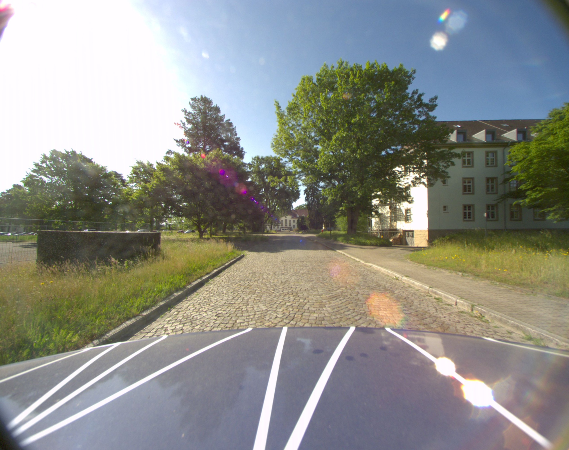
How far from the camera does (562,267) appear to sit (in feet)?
19.4

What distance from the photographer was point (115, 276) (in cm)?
494

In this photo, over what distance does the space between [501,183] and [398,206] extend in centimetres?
1187

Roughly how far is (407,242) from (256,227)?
54.6 metres

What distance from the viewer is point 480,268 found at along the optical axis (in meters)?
6.56

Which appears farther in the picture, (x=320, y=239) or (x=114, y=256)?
(x=320, y=239)

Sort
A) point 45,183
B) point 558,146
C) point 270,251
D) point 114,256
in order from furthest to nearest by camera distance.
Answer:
point 45,183 > point 558,146 > point 270,251 > point 114,256

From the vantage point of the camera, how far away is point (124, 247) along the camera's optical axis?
6.66 meters

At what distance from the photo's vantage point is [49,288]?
3.54 metres

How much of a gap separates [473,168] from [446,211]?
21.3 ft

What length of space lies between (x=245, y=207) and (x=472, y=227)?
29.0m

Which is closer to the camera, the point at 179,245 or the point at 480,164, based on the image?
the point at 179,245

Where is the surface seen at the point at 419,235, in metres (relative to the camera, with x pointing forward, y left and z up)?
(27.61, -18.54, -1.09)

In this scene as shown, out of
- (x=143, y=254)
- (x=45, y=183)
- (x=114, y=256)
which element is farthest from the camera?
(x=45, y=183)

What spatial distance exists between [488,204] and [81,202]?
50.4 metres

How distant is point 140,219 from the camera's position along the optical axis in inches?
1004

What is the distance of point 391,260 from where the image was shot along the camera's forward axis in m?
10.0

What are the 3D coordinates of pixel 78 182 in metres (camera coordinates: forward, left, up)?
(23.43, 24.34, 5.23)

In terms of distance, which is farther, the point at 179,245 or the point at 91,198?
the point at 91,198

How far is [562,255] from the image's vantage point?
7715mm

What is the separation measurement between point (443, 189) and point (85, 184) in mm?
44291

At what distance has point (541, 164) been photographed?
1807cm

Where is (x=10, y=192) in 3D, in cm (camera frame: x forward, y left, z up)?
(7400, 10204, 1286)
